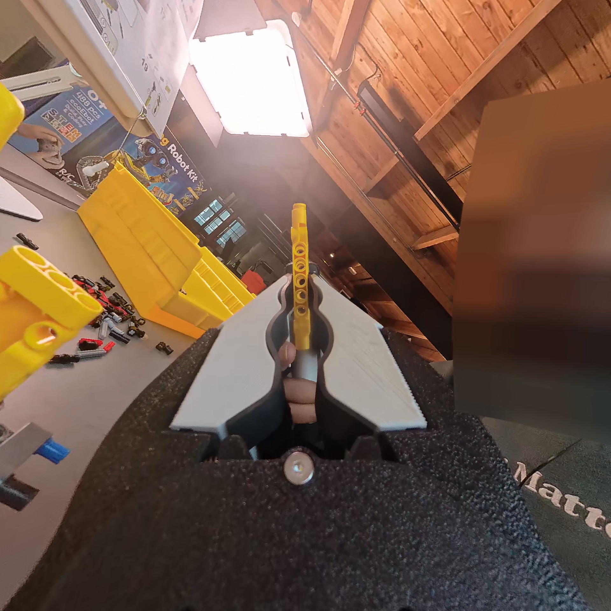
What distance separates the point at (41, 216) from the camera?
284 mm
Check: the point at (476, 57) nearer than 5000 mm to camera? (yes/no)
Yes
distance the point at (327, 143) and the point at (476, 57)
2183 mm
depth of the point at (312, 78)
3282 mm
